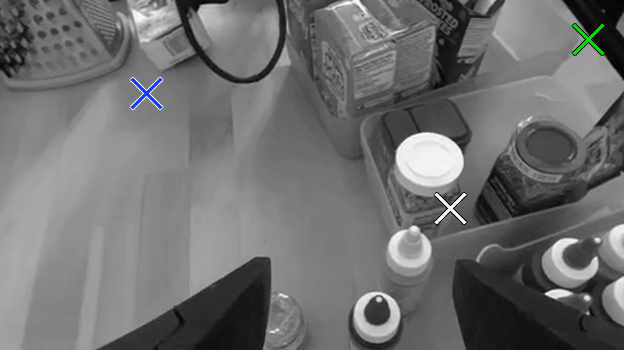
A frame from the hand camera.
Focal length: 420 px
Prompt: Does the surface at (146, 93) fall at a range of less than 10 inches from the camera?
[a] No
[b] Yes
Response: a

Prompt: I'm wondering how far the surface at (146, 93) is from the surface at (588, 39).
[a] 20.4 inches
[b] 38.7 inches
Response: a

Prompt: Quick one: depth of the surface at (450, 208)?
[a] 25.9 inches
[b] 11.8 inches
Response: b

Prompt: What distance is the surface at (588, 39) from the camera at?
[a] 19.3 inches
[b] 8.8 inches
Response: a

